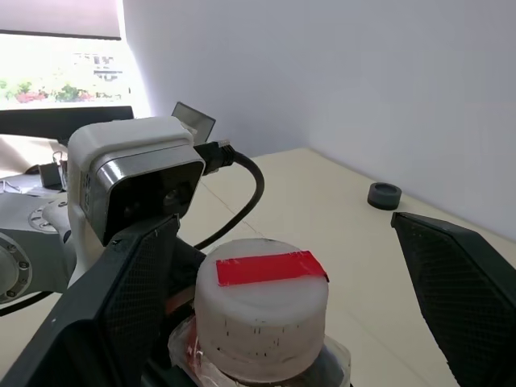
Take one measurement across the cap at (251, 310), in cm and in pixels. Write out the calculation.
Physical size ≈ 3.7 cm
Opposite edges: (195, 310), (326, 310)
Apparent size = 326 - 195 = 131 px
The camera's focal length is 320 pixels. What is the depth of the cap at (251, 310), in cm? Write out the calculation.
Distance from the camera = focal length × physical size / apparent size = 320 × 3.7 / 131 = 9.0 cm
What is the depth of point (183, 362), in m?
0.104
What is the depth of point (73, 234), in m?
0.148
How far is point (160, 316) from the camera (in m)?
0.080
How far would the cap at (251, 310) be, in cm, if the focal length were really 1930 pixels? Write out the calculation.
Distance from the camera = focal length × physical size / apparent size = 1930 × 3.7 / 131 = 54.5 cm
